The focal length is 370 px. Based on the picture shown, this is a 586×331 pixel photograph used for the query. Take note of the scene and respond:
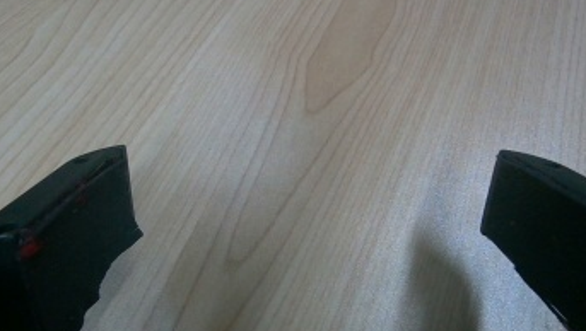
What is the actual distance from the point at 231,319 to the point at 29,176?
87 millimetres

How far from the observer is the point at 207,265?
0.109 metres

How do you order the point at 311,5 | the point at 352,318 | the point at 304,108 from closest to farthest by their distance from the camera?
1. the point at 352,318
2. the point at 304,108
3. the point at 311,5

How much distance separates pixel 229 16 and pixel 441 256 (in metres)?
0.125

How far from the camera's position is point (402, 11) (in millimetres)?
157

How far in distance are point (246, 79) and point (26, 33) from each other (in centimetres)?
10.7

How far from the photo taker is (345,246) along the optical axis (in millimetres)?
111

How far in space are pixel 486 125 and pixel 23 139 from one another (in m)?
0.166

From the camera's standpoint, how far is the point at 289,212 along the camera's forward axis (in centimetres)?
11.6

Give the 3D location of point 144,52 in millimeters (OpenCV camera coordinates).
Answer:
(-62, -48, 150)

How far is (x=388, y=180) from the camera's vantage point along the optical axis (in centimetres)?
12.1

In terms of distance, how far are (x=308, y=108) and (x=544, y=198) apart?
7.9cm

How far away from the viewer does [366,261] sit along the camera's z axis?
4.29 inches

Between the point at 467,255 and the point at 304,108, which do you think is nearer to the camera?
the point at 467,255

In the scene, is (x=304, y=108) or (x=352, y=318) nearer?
(x=352, y=318)

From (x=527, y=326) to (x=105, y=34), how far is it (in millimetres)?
182

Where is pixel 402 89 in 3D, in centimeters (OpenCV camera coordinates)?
(4.0, -2.8, 13.8)

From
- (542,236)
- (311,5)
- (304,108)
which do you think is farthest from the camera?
(311,5)

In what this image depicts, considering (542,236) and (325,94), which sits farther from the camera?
(325,94)

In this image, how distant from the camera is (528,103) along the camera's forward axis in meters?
0.134

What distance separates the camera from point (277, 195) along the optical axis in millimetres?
119

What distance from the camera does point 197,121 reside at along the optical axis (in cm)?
13.3

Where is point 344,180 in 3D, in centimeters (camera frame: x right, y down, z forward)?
(1.6, 0.5, 12.1)
